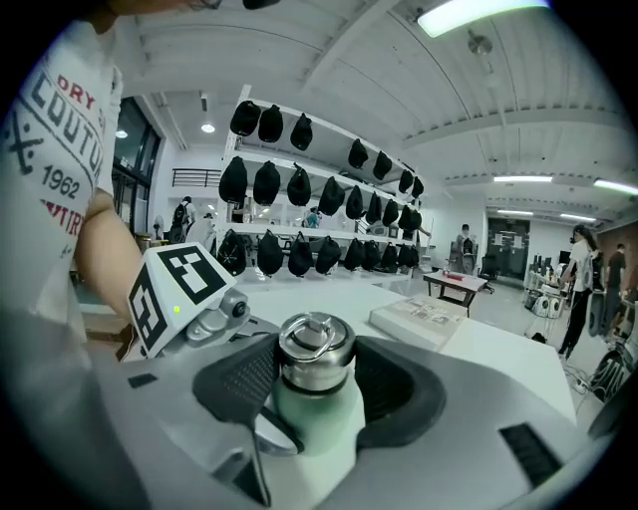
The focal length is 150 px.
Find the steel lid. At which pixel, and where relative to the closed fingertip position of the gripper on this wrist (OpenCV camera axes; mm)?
(315, 352), offset (5, 6, -17)

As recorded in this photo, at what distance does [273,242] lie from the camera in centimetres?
80.2

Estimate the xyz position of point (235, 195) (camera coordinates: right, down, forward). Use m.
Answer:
(-0.437, -0.345, 0.696)

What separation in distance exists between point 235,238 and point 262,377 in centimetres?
80.0

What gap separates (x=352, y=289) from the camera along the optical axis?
611mm

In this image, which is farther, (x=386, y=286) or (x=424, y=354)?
(x=386, y=286)

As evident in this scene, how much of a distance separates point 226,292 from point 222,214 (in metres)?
0.782

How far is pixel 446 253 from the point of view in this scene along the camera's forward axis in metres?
3.838

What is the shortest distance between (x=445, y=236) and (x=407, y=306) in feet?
16.748

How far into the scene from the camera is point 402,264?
1511 mm

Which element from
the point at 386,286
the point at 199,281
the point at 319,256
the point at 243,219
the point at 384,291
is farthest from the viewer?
the point at 386,286

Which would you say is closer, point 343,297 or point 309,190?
point 343,297

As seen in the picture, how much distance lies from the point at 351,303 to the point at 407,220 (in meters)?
1.367

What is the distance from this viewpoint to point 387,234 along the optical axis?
1665 mm

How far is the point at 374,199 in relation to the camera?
3.850 ft

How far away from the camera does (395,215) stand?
1.285 m

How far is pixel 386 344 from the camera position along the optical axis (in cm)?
8.7

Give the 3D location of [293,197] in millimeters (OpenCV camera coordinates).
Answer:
(-153, -384, 863)
